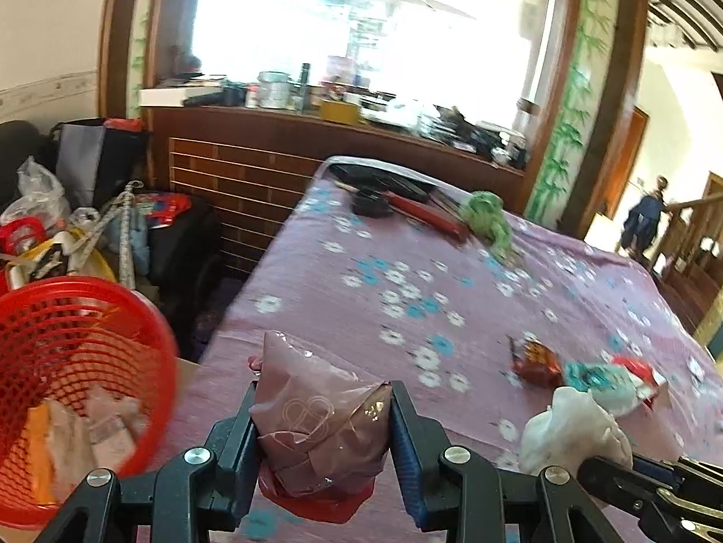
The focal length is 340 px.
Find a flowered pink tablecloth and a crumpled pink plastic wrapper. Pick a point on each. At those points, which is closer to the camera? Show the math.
Flowered pink tablecloth: pixel (358, 277), depth ≈ 37.2 cm
Crumpled pink plastic wrapper: pixel (319, 421), depth ≈ 8.6 cm
Compare the depths: 8.6 < 37.2
Closer: crumpled pink plastic wrapper
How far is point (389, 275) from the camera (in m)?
0.387
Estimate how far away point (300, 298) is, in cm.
32.0
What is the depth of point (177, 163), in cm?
98.4
